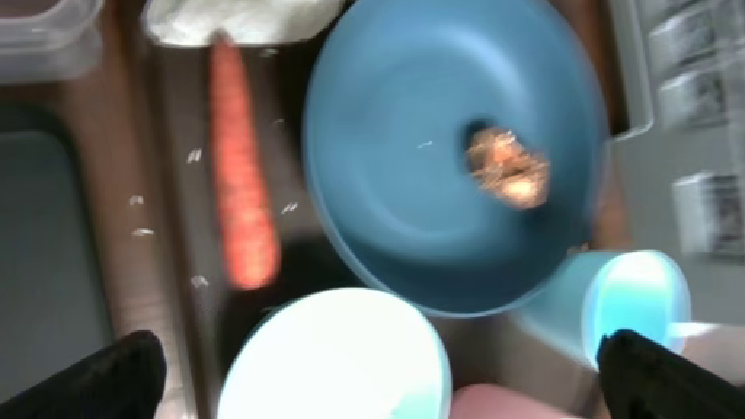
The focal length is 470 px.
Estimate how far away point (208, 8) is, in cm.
24.3
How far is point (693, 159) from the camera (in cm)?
32.9
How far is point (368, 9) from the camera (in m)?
0.254
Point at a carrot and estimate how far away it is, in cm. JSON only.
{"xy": [246, 224], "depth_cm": 24.1}
